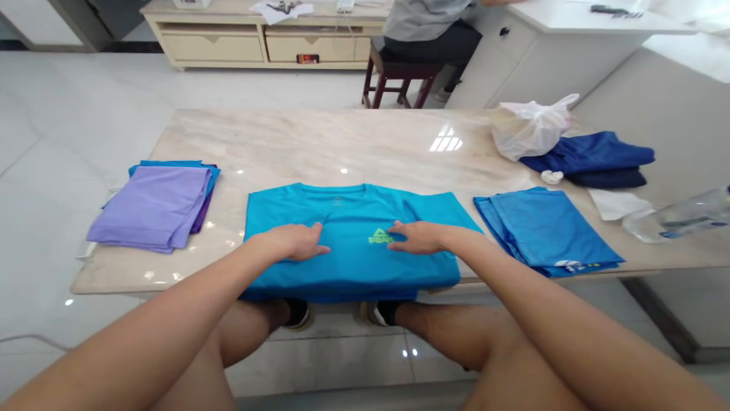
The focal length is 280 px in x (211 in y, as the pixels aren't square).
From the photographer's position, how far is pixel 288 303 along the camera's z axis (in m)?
0.66

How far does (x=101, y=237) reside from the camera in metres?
0.48

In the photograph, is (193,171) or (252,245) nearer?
(252,245)

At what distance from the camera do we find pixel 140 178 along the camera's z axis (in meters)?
0.55

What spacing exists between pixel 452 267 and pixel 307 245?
0.975ft

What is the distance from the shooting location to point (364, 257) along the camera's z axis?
54.8cm

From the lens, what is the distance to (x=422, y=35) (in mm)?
1042

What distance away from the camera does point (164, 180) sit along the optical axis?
0.55 m

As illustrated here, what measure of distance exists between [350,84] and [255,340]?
1.91 metres

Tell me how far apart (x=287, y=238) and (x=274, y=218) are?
8.42 inches

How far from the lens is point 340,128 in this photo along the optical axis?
802 millimetres

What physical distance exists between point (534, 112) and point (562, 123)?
0.248 ft

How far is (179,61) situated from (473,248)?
2285mm

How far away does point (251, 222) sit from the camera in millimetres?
558

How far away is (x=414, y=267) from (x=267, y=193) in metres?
0.38

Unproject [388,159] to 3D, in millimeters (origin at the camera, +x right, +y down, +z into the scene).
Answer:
(60, -163, 735)

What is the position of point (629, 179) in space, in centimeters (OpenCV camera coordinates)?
(67.8, -9.1, 78.9)

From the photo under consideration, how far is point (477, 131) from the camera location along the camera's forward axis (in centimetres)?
86.8

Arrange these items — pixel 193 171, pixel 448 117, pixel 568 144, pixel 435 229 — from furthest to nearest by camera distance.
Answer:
pixel 448 117
pixel 568 144
pixel 193 171
pixel 435 229

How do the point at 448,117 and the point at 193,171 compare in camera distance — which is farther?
the point at 448,117

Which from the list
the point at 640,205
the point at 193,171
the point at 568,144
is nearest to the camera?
the point at 193,171

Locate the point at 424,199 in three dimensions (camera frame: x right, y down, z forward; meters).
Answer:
(0.137, -0.020, 0.664)

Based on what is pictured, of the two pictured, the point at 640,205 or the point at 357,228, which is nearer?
the point at 357,228
